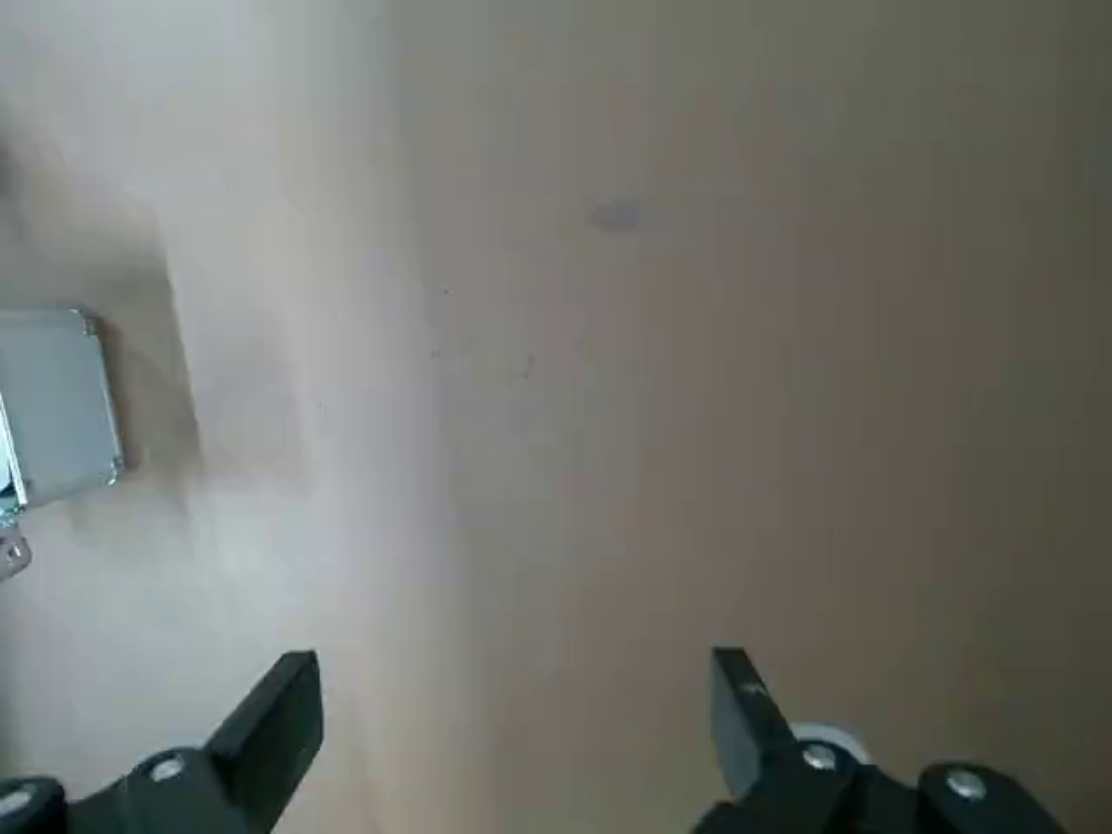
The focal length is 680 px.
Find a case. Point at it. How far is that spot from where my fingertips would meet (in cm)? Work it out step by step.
Where the fingertips would meet: at (521, 655), depth ≈ 15.6 cm
Case: at (52, 409), depth ≈ 55.3 cm
Ahead = object depth − fingertip depth = 55.3 − 15.6 = 39.7 cm
Right of the fingertips ≈ -41.0 cm
Down from the fingertips ≈ -6.4 cm
Straight-line distance = √(ahead² + right² + down²) = √(39.7² + (-41.0)² + (-6.4)²) = 57.4 cm
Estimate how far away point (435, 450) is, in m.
0.612
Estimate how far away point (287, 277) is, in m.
0.597
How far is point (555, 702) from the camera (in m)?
0.643
